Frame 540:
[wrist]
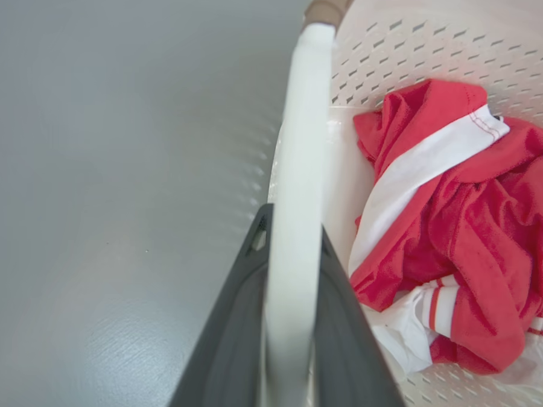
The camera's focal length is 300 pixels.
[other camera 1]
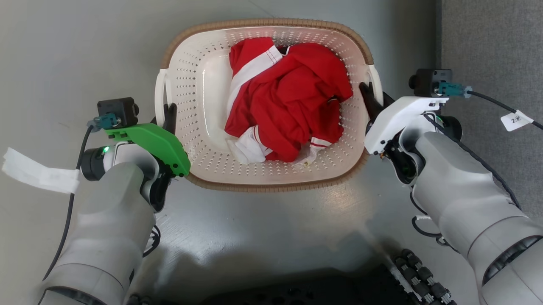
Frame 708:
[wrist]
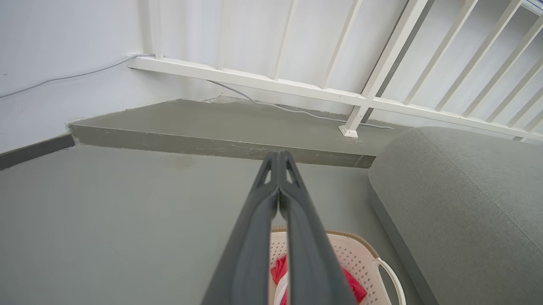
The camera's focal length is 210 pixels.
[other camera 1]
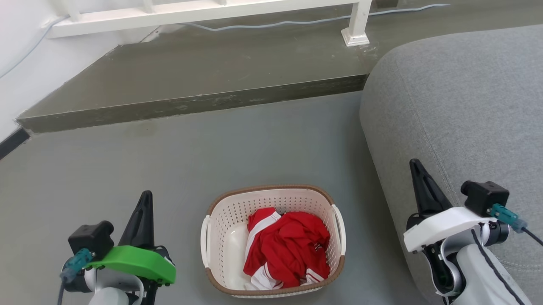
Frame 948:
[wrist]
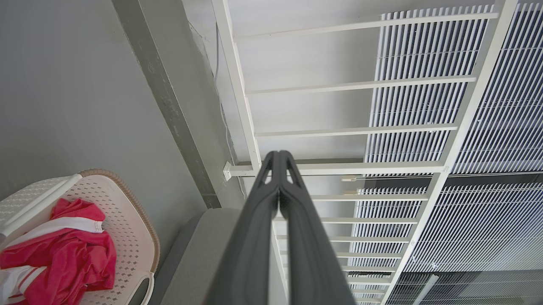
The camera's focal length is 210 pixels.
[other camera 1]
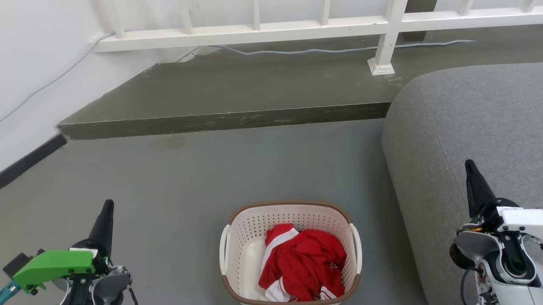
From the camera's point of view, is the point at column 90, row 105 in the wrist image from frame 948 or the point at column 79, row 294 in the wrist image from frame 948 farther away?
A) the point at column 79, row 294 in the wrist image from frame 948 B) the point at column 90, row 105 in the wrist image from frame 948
B
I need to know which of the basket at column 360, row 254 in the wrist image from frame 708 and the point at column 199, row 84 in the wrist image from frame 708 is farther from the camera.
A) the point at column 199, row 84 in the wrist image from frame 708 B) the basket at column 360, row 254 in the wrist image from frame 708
A
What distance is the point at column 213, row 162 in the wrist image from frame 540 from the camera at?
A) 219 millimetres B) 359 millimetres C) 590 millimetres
A
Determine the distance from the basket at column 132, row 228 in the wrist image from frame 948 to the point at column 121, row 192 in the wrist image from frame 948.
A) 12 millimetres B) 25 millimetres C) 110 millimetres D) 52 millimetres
C
